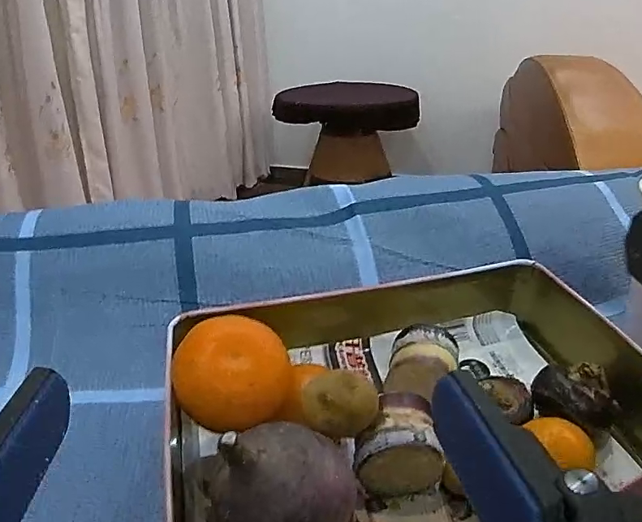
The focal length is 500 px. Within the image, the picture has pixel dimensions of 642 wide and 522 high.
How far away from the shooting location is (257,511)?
5.53 inches

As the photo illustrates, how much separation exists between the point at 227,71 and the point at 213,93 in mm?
157

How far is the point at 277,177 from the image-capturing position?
100.74 inches

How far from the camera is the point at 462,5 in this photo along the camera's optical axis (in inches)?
81.14

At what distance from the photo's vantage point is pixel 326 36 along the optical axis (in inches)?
91.37

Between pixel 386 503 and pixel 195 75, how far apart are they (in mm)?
1989

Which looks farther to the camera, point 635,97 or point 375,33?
point 375,33

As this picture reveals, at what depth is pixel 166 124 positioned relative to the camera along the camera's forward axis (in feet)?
5.789

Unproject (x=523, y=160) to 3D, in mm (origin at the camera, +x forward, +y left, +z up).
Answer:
(1526, -675, 318)

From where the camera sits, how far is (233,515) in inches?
5.67

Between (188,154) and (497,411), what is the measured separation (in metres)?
2.010

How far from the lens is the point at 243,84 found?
2236 mm

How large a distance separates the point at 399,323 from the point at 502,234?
0.100m

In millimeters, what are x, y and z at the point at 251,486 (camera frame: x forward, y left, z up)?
(143, 20, -70)

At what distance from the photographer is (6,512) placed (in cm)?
6.7

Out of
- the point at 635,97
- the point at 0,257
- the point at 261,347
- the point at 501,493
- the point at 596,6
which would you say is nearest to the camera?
the point at 501,493

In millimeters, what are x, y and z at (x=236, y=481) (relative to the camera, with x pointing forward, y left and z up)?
(145, 25, -70)

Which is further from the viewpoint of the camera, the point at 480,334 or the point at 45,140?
the point at 45,140

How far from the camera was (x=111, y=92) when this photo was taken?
4.594 ft

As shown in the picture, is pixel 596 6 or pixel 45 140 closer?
pixel 45 140

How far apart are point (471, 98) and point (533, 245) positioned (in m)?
2.194

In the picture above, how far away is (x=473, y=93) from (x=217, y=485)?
2408 mm

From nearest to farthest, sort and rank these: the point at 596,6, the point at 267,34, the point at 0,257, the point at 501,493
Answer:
the point at 501,493 → the point at 0,257 → the point at 596,6 → the point at 267,34
